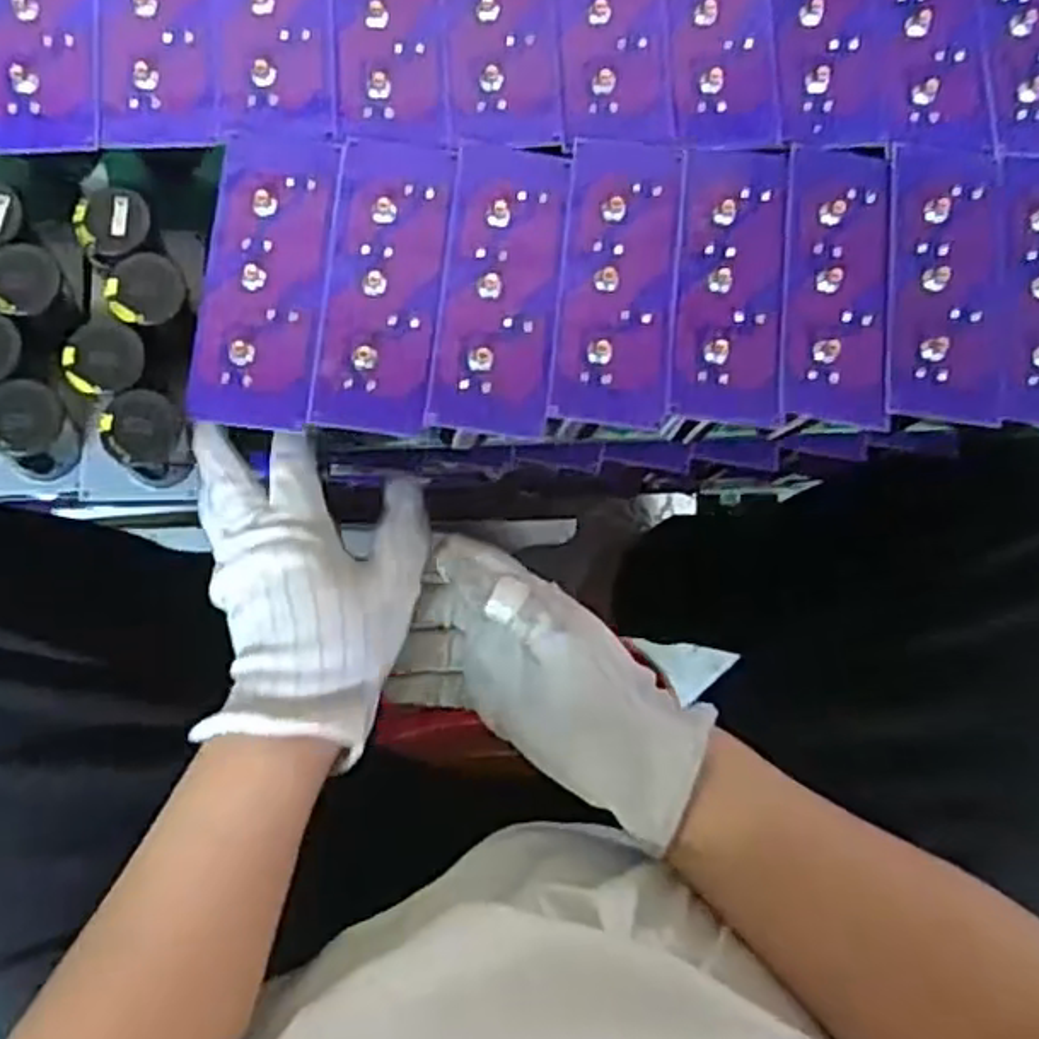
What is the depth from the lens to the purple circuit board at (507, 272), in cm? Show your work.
Edge pixels: (512, 150), (485, 433)
Real span parallel to the image plane ≈ 13.0 cm
Span in the image = √((512 − 485)² + (433 − 150)²) = 284 px
Focal length ≈ 970 px
Distance from the camera = focal length × real span ÷ span in the image = 970 × 13.0 ÷ 284 = 44.4 cm
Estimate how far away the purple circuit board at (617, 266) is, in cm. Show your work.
Edge pixels: (624, 142), (607, 425)
Real span parallel to the image plane ≈ 13.1 cm
Span in the image = √((624 − 607)² + (425 − 142)²) = 284 px
Distance from the camera = focal length × real span ÷ span in the image = 970 × 13.1 ÷ 284 = 44.7 cm
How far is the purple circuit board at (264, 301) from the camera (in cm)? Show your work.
Edge pixels: (284, 137), (244, 428)
Real span parallel to the image plane ≈ 13.3 cm
Span in the image = √((284 − 244)² + (428 − 137)²) = 294 px
Distance from the camera = focal length × real span ÷ span in the image = 970 × 13.3 ÷ 294 = 43.9 cm
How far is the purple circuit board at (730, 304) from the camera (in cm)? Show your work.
Edge pixels: (735, 151), (726, 423)
Real span parallel to the image plane ≈ 12.6 cm
Span in the image = √((735 − 726)² + (423 − 151)²) = 272 px
Distance from the camera = focal length × real span ÷ span in the image = 970 × 12.6 ÷ 272 = 44.9 cm
